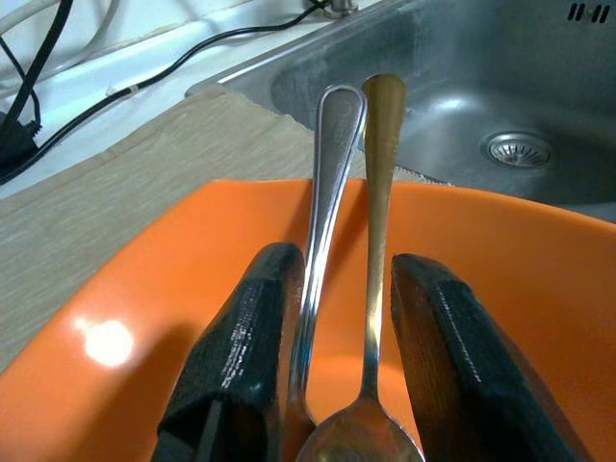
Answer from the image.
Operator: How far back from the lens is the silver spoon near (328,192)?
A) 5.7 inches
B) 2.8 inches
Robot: A
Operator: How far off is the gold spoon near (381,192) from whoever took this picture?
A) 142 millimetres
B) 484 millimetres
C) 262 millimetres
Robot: A
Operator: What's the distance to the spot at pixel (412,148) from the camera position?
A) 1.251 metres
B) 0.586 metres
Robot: B
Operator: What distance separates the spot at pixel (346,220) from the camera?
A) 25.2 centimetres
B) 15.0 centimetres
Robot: B
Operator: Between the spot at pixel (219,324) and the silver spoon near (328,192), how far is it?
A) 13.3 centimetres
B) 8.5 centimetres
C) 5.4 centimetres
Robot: B
